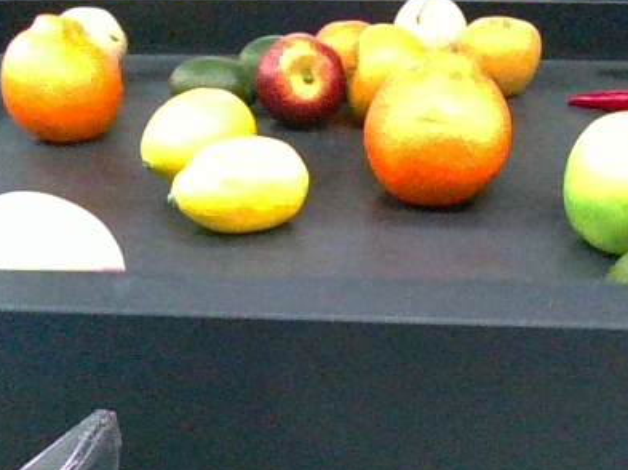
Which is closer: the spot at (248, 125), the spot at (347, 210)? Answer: The spot at (347, 210)
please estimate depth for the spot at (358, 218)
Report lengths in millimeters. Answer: About 397 millimetres
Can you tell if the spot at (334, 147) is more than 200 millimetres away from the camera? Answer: Yes
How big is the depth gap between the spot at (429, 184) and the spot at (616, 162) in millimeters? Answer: About 68 millimetres
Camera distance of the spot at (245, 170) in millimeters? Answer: About 371 millimetres
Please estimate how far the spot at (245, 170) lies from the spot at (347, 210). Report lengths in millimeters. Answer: About 74 millimetres
